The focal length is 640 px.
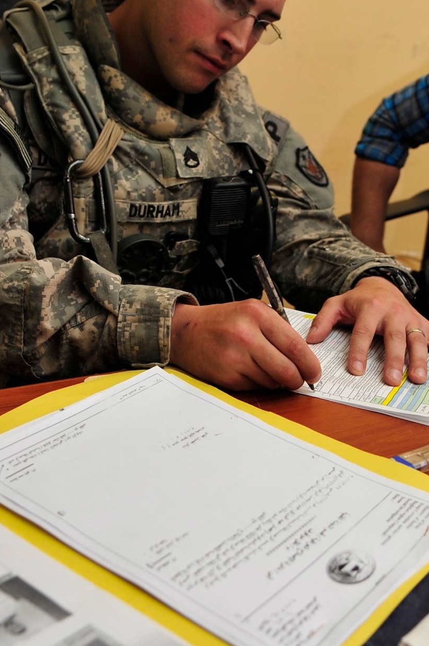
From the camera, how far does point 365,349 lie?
76cm

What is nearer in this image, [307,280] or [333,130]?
[307,280]

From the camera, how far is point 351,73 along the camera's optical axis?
2049 mm

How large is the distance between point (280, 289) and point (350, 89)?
1.16m

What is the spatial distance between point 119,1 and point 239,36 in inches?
11.7

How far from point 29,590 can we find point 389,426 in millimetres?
387

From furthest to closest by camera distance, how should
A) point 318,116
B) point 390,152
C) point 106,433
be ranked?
point 318,116 → point 390,152 → point 106,433

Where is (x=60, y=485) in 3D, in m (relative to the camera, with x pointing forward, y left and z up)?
(0.49, 0.12, -0.13)

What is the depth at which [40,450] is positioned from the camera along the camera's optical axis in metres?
0.54

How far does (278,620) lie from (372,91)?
2046 mm

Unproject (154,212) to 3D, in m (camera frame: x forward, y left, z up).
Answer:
(1.02, 0.09, 0.18)

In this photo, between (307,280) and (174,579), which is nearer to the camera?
(174,579)

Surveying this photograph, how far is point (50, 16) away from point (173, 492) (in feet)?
2.80

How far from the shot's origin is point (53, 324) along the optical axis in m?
0.73

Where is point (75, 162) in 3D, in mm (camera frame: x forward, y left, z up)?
(920, 197, 229)

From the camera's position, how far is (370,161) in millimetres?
1652

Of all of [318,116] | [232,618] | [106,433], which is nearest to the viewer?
[232,618]

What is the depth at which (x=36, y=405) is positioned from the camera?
623 millimetres

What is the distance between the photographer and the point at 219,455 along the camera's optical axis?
0.55 m

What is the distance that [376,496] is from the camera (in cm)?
50

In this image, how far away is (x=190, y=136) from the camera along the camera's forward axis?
3.55 ft

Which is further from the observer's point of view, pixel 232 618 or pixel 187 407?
pixel 187 407

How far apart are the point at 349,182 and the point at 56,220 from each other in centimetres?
143
